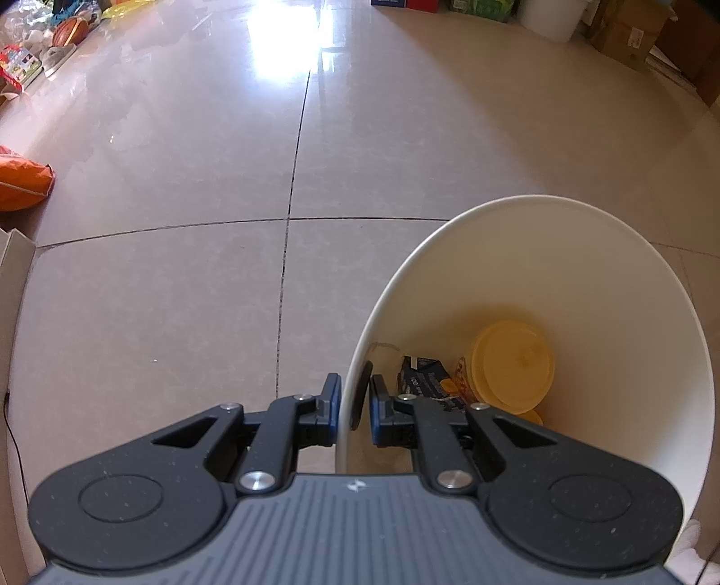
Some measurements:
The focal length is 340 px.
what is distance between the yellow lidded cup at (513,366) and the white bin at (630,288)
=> Roughly 128mm.
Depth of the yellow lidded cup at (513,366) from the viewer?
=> Roughly 276mm.
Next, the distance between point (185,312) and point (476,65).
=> Roughly 811mm.
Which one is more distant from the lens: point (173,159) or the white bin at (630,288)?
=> Point (173,159).
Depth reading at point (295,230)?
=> Roughly 453mm.
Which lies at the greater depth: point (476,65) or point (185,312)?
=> Point (476,65).
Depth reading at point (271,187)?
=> Roughly 475mm.
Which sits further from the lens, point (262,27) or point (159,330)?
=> Point (262,27).
